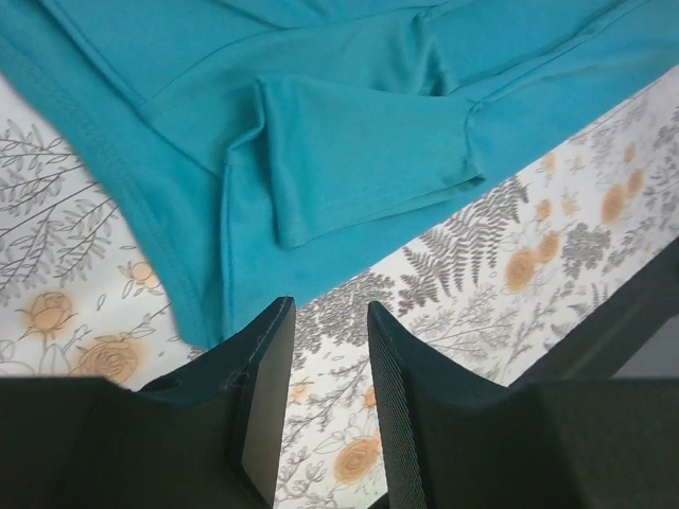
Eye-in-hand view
Q1. Measure the sideways offset of the cloth near (274, 143) from the jaws. Answer in cm. Use signs: + is right.
A1. -2.8

Q2. how far forward along the tool axis is the cloth near (274, 143) relative to the finger tips
Answer in cm.
A2. 9.5

